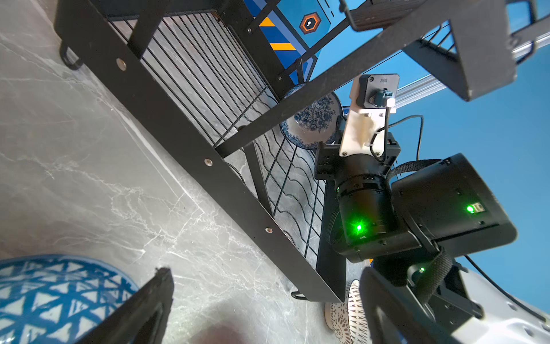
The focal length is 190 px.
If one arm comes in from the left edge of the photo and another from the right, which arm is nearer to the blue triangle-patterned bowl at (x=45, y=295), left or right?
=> left
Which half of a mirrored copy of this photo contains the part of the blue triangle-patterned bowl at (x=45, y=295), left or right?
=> right
